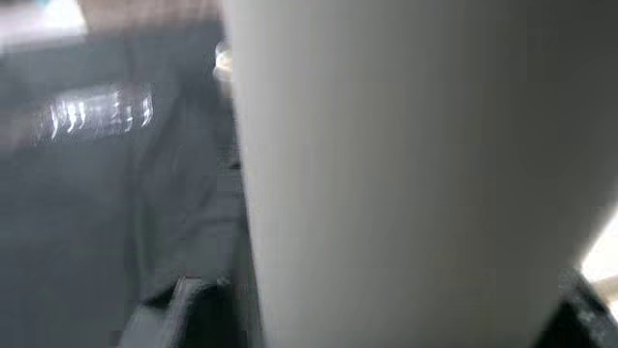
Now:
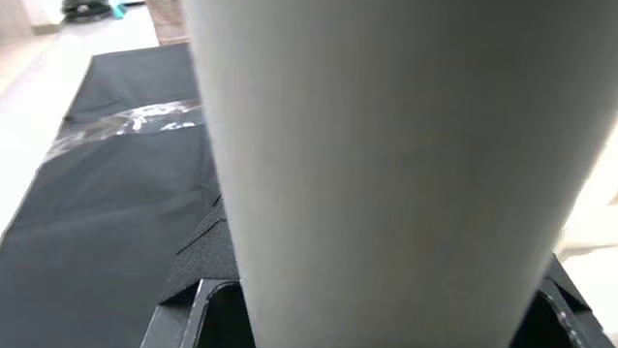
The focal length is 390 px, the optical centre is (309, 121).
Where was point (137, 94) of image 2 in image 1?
[56, 93]
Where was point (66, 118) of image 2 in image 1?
out of view
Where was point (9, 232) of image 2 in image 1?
out of view
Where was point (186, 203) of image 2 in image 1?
[114, 219]
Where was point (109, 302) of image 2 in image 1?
out of view
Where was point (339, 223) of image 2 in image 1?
out of view
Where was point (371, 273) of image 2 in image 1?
out of view
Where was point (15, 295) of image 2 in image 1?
out of view
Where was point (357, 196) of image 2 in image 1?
out of view
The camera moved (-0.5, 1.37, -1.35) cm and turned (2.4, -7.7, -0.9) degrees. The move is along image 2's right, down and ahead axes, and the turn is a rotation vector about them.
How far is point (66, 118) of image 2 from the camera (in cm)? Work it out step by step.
In image 1: out of view, so can't triangulate
Estimated depth ≈ 36.6 cm
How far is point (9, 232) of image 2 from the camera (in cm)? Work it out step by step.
In image 1: out of view, so can't triangulate
Estimated depth ≈ 25.6 cm
